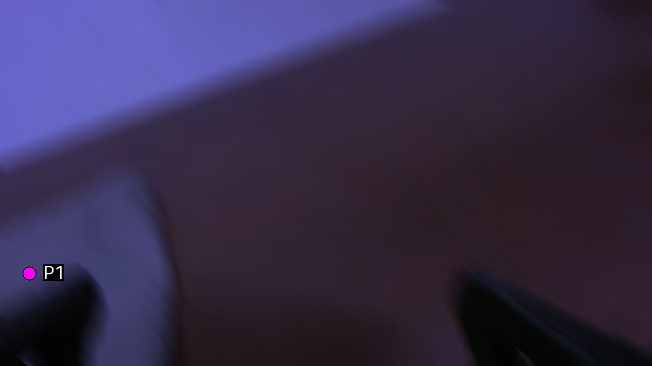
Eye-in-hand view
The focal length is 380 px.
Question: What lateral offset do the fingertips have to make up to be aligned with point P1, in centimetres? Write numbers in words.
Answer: left: twenty-one centimetres

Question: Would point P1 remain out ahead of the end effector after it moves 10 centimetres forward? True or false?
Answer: true

